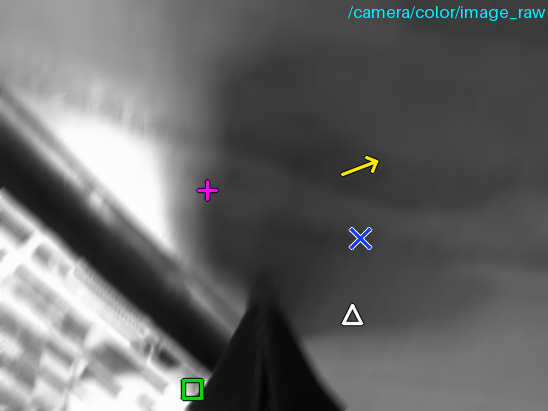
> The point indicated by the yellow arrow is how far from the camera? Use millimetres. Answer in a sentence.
I'd say 81mm.
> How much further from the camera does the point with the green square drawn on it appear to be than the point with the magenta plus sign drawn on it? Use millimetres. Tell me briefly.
Roughly 23mm farther from the camera.
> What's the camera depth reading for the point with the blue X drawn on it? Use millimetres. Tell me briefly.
About 88mm from the camera.
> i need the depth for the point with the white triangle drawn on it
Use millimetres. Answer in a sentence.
The point with the white triangle drawn on it sits about 97mm away.
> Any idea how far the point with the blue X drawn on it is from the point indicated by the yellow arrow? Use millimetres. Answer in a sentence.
They're about 19mm apart.
